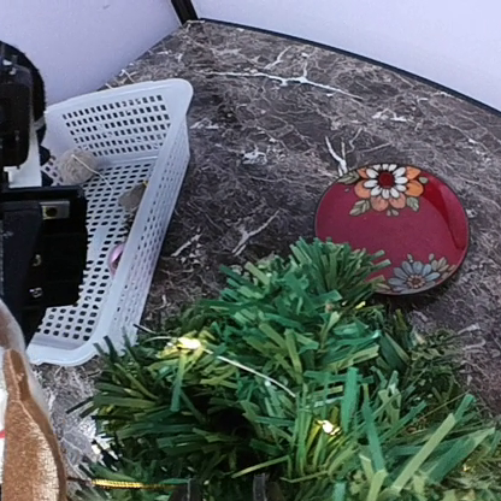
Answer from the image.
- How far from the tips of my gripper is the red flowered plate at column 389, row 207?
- 377 millimetres
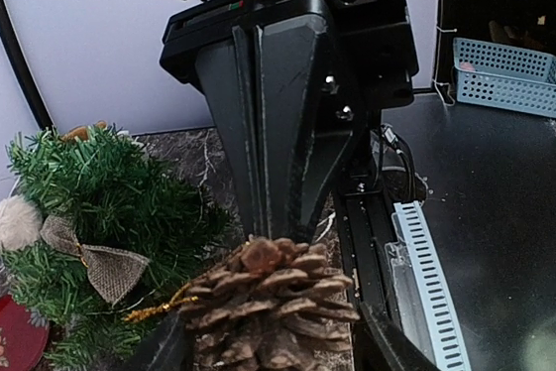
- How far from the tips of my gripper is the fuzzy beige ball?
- 246 millimetres
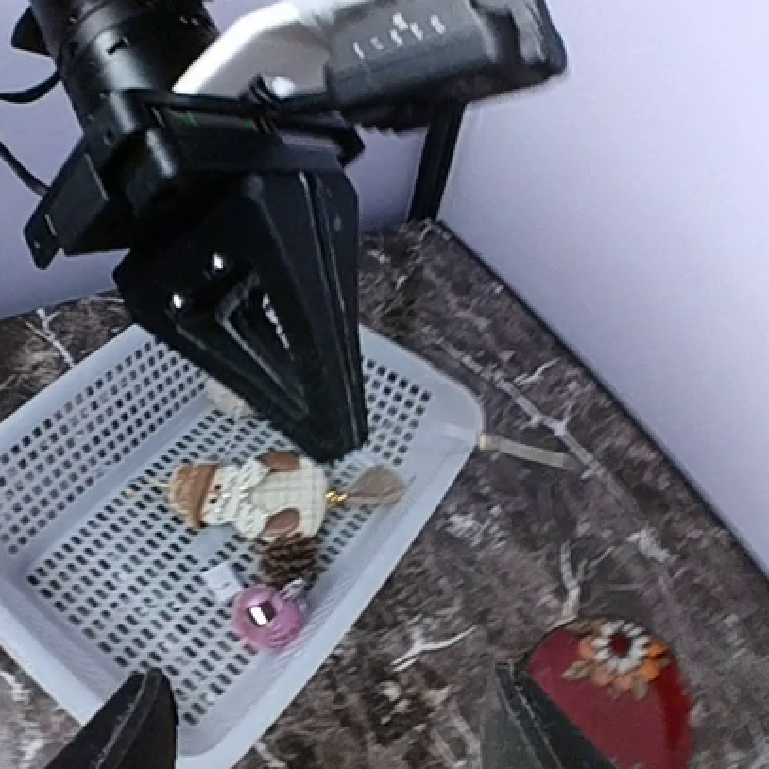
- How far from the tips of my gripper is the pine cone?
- 359 millimetres
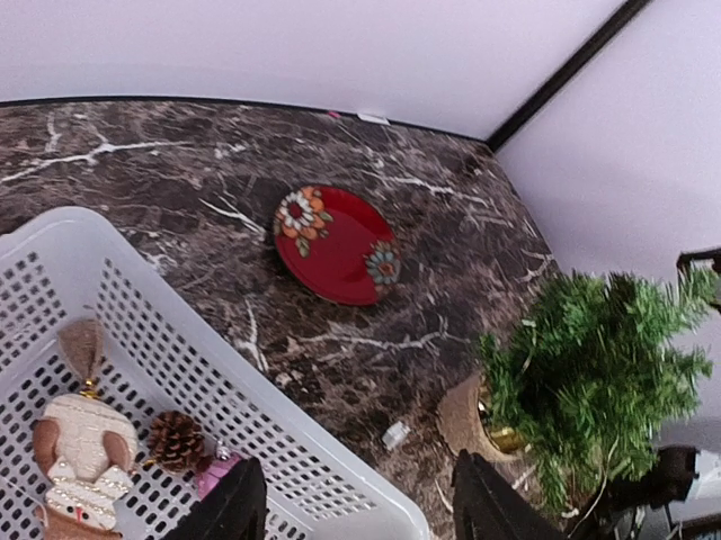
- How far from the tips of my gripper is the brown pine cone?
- 194 millimetres
